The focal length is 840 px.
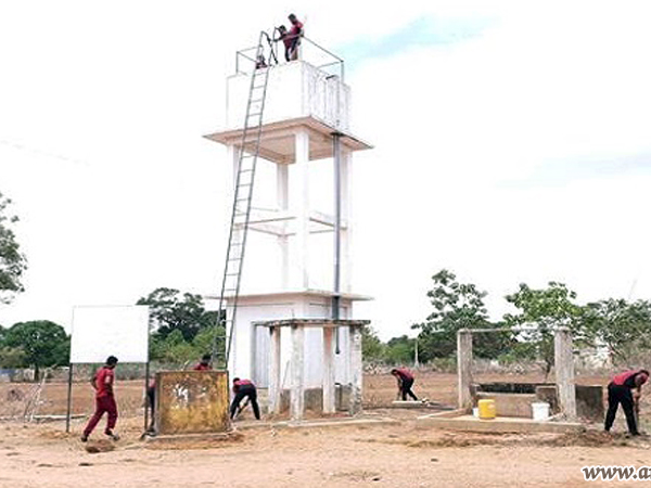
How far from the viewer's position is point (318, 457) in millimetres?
14432

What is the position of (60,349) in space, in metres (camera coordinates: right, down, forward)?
(-23.44, 9.35, 74.12)

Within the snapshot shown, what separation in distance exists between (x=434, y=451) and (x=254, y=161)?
1153 centimetres

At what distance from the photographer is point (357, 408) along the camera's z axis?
22.5m

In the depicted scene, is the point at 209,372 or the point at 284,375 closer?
the point at 209,372

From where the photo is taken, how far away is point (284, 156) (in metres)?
27.1

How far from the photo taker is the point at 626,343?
117ft

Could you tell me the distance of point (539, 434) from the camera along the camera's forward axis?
17548 millimetres

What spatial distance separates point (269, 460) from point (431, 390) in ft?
72.5

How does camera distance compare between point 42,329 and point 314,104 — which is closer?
point 314,104

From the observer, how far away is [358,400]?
74.1 ft

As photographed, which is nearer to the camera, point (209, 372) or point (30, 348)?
point (209, 372)

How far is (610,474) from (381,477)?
128 inches

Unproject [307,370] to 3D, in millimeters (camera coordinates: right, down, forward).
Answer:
(-511, 3610, 23882)

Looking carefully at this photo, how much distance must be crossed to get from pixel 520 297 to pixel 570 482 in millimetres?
21313

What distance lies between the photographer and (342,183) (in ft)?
85.1

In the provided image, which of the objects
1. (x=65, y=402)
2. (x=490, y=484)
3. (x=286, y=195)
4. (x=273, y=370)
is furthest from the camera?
(x=65, y=402)

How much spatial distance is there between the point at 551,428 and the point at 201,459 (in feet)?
25.4

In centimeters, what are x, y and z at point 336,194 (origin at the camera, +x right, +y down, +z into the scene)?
(35, -150, 2531)

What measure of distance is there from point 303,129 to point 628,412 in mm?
11920

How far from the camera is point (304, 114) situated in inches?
924

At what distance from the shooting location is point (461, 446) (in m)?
15.7

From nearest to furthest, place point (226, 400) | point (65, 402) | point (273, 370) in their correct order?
point (226, 400) → point (273, 370) → point (65, 402)
